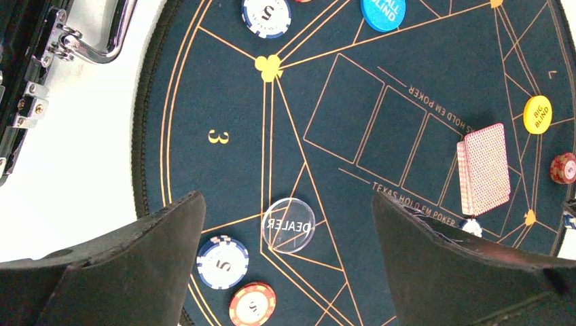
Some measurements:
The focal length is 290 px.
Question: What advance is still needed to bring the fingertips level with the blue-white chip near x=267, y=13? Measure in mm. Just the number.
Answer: 162

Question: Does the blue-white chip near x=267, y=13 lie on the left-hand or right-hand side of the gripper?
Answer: left

